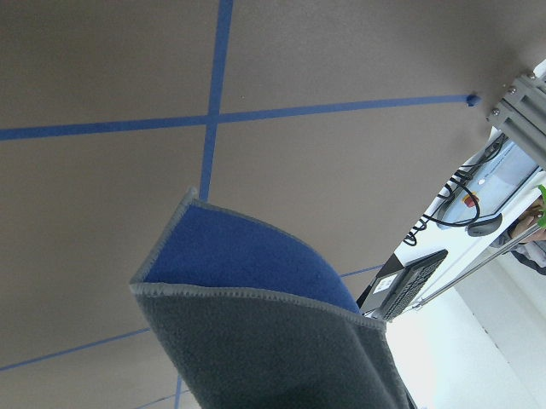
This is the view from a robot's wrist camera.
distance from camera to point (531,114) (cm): 47
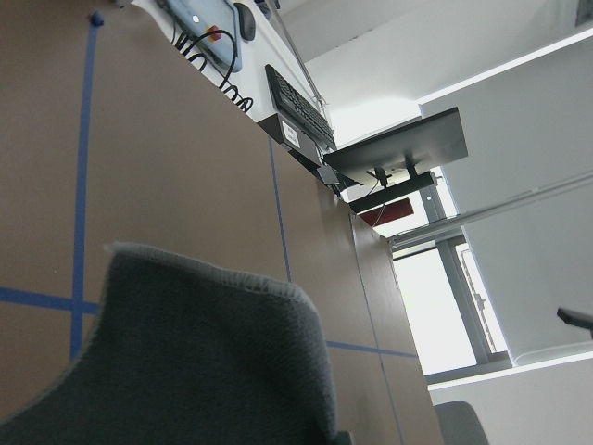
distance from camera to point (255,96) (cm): 110
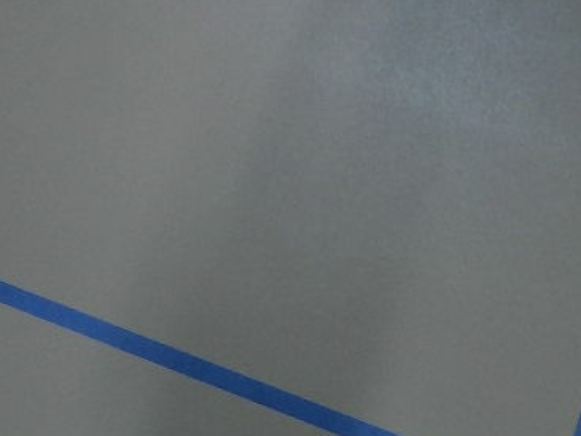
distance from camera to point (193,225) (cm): 37
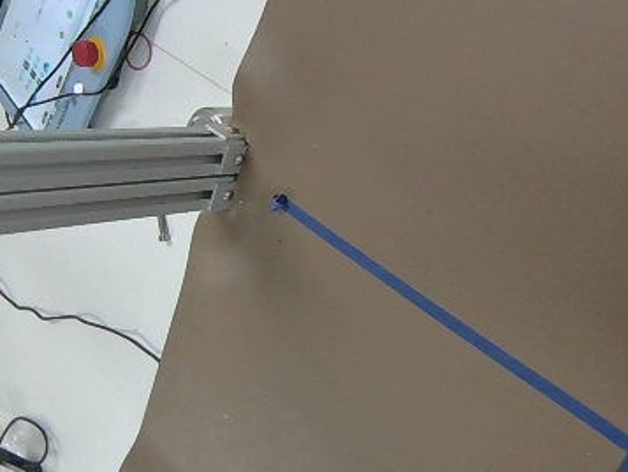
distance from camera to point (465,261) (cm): 55
